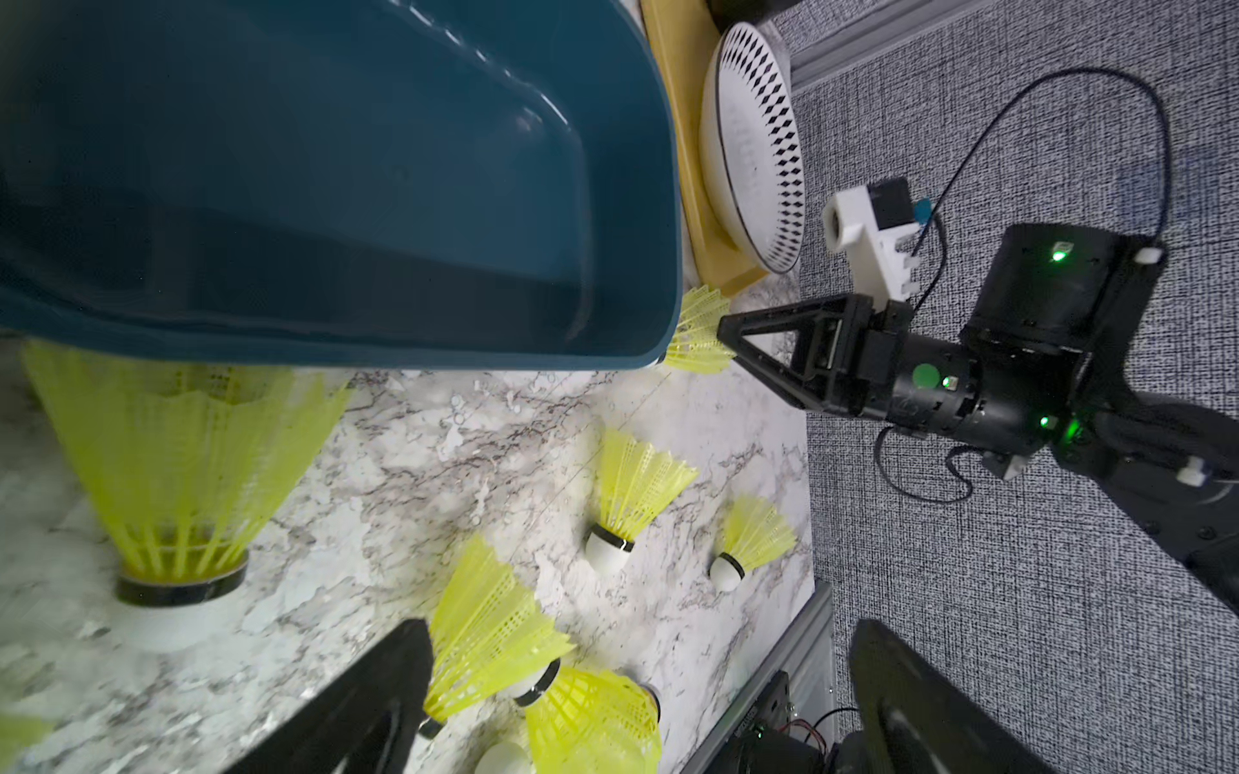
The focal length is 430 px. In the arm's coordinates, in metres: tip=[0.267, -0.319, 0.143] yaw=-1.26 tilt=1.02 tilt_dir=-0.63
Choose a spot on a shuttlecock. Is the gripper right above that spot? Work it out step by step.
Shuttlecock: at (759, 536)
Going straight down, the gripper lands at: (376, 542)
Offset right in the image ≈ 0.286 m
Offset up in the image ≈ -0.048 m
Image right, in the arm's axes = (cos(yaw), sin(yaw)) = (cos(-1.26), sin(-1.26)) = (0.306, -0.952)
Image up, in the arm's axes = (-sin(yaw), cos(yaw)) = (0.952, 0.306)
Move = offset right × image right + offset up × image up = 0.286 × (0.306, -0.952) + (-0.048) × (0.952, 0.306) = (0.042, -0.287) m
Target = tip + move = (0.267, -0.319) + (0.042, -0.287) = (0.309, -0.606) m
Length of the move = √(0.042² + (-0.287)²) = 0.290 m
Lined up (within 0.02 m)? 0.290 ≥ 0.02, so no
